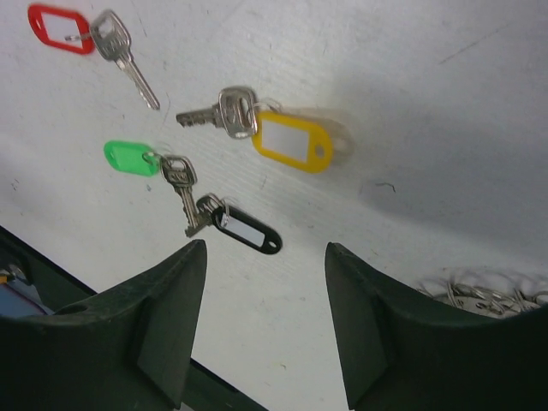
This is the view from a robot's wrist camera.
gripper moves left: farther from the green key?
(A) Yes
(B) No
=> B
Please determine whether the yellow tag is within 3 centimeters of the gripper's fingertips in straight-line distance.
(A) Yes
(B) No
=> B
